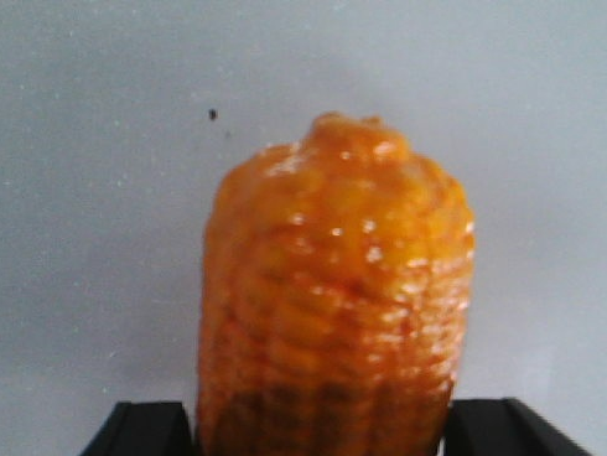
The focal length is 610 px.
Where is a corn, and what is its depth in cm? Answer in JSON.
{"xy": [341, 241], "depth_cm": 8.6}
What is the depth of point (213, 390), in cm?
9.9
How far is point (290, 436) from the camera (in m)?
0.09
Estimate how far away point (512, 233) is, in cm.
13.5
